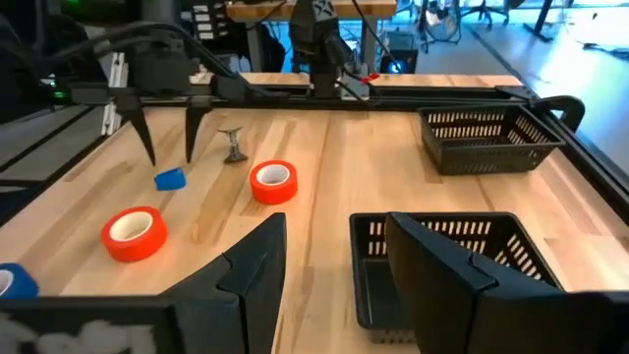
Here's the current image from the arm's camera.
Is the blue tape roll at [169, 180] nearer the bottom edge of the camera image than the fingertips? No.
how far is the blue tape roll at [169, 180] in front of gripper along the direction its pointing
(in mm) Approx. 297mm.
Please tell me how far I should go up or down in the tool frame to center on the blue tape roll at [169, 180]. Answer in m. Move the gripper 0.099m down.
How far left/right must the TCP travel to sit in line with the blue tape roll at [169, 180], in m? Roughly 0.201m to the left.
